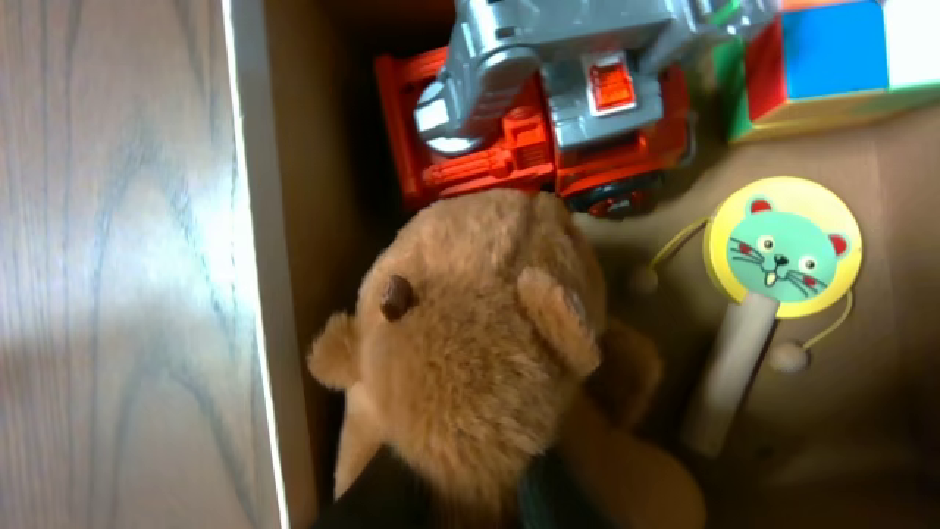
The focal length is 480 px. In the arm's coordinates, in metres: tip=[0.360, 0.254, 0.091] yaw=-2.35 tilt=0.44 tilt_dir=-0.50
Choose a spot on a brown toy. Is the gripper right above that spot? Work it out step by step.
Brown toy: at (467, 350)
Going straight down, the gripper lands at: (464, 437)
Offset right in the picture ~ 0.003 m
Offset up in the picture ~ 0.021 m
Picture right, in the arm's axes = (cos(yaw), sin(yaw)) = (cos(-2.35), sin(-2.35)) = (-0.703, -0.711)
Picture up, in the arm's axes = (-sin(yaw), cos(yaw)) = (0.711, -0.703)
Move = offset right * picture right + offset up * picture up = 0.003 * (-0.703, -0.711) + 0.021 * (0.711, -0.703) = (0.013, -0.017) m
New position = tip + move = (0.360, 0.254) + (0.013, -0.017) = (0.373, 0.237) m
Distance to move = sqrt(0.013**2 + (-0.017)**2) = 0.021 m
Lined up (within 0.02 m)? 0.021 >= 0.02, so no
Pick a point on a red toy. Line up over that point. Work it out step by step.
Red toy: at (605, 178)
Going straight down, the gripper lands at: (464, 437)
Offset right in the picture ~ 0.034 m
Offset up in the picture ~ 0.058 m
Picture right, in the arm's axes = (cos(yaw), sin(yaw)) = (cos(-2.35), sin(-2.35)) = (-0.703, -0.711)
Picture up, in the arm's axes = (-sin(yaw), cos(yaw)) = (0.711, -0.703)
Move = offset right * picture right + offset up * picture up = 0.034 * (-0.703, -0.711) + 0.058 * (0.711, -0.703) = (0.017, -0.065) m
New position = tip + move = (0.360, 0.254) + (0.017, -0.065) = (0.377, 0.189) m
Distance to move = sqrt(0.017**2 + (-0.065)**2) = 0.067 m
Already lined up (within 0.02 m)? 0.067 >= 0.02, so no
